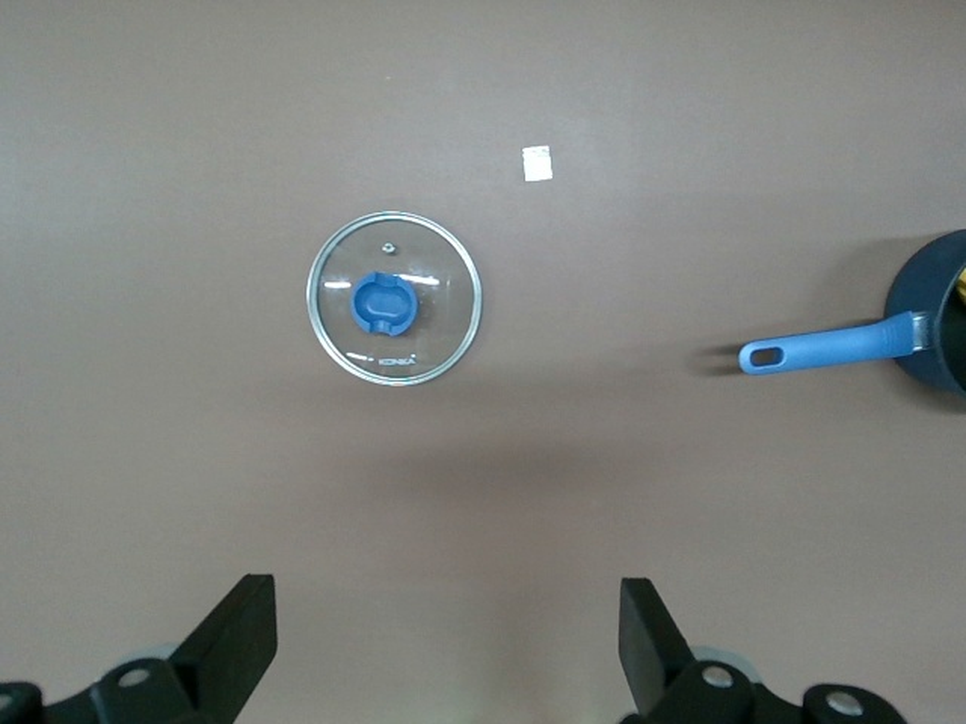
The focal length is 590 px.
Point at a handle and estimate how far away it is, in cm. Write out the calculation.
Position in the image: (821, 347)
Endpoints: (740, 366), (929, 329)
Size in pixels = √((929 − 740)² + (366 − 329)²) = 193 px
Actual size ≈ 16.5 cm
Distance from the camera = focal length × actual size / size in pixels = 590 × 16.5 / 193 = 50.4 cm
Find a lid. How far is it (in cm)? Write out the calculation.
Position in the image: (397, 297)
Endpoints: (332, 236), (456, 359)
Size in pixels = √((456 − 332)² + (359 − 236)²) = 175 px
Actual size ≈ 17.1 cm
Distance from the camera = focal length × actual size / size in pixels = 590 × 17.1 / 175 = 57.7 cm
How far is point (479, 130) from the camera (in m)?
0.546
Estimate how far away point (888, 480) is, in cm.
59.8
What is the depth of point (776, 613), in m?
0.622
